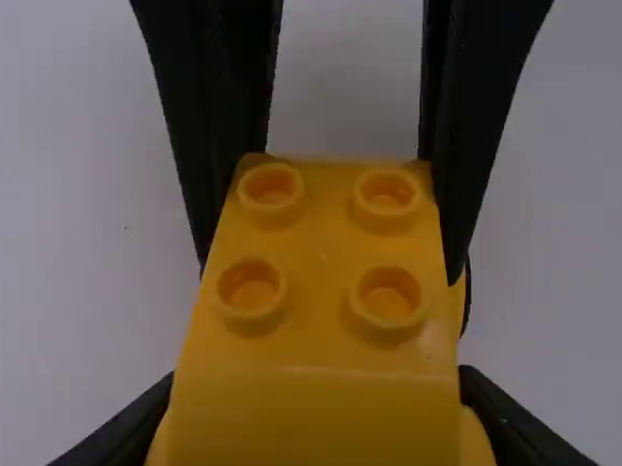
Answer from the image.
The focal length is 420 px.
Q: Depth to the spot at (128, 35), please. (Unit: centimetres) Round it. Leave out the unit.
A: 21
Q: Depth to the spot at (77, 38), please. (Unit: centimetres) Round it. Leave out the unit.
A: 21
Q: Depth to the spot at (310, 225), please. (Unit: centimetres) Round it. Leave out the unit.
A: 6
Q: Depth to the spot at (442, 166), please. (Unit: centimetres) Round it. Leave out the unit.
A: 6
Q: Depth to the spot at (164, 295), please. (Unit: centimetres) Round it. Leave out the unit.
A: 12
